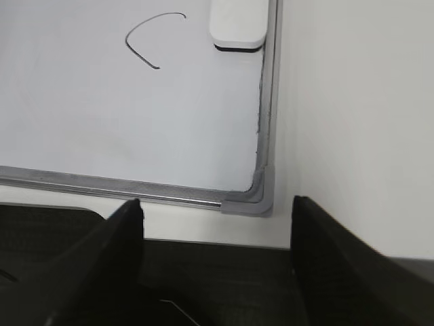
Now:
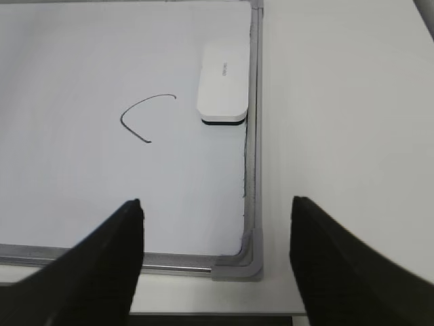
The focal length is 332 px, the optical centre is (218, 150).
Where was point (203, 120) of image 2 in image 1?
[215, 45]
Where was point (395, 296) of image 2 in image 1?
on the gripper
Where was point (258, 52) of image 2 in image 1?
out of view
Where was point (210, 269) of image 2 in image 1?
[220, 204]
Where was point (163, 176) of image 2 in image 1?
[173, 107]
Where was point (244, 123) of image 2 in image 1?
[261, 51]
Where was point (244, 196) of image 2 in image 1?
[258, 132]
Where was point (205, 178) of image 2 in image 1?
[217, 111]
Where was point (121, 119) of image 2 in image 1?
[126, 41]
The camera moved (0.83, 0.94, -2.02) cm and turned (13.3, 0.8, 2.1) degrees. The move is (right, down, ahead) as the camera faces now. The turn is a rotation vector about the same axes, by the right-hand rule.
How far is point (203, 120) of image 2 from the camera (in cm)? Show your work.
In image 1: (215, 45)
Lens distortion: small
Without the rotation = (215, 45) rotated by (-13.3, -0.8, -2.1) degrees = (208, 126)
Parallax in y = 126 − 120 = 6 px, too small to triangulate
Depth by eye ≈ 40.7 cm
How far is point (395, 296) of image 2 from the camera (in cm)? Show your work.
In image 1: it moves with the camera, so can't triangulate
Depth by eye ≈ 6.6 cm
